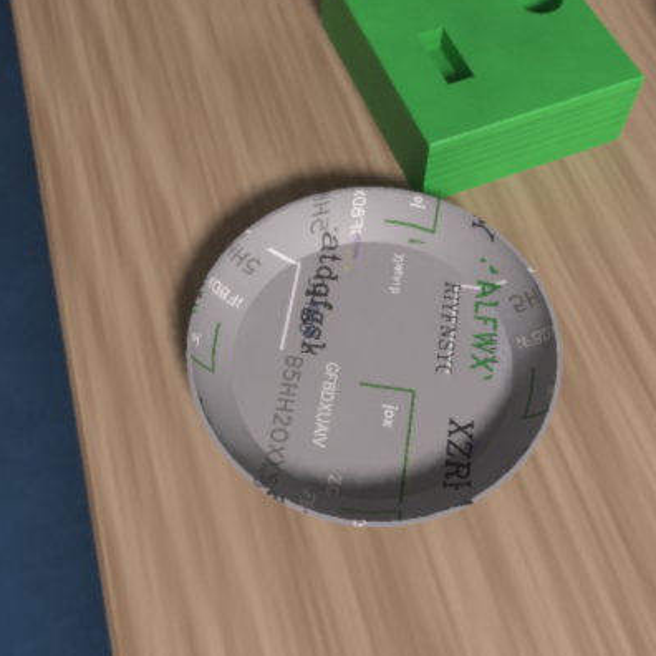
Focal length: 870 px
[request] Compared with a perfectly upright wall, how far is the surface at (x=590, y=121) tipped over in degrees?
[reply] 0
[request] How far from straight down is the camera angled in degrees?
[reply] 27
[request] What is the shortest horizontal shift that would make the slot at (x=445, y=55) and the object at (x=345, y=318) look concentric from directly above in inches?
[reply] 4.0
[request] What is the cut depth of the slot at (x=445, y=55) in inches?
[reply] 0.4
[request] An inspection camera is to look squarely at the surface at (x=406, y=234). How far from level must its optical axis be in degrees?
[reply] 42
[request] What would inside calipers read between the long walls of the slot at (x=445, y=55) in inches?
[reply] 0.4
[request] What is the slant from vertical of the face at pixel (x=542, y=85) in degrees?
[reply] 90
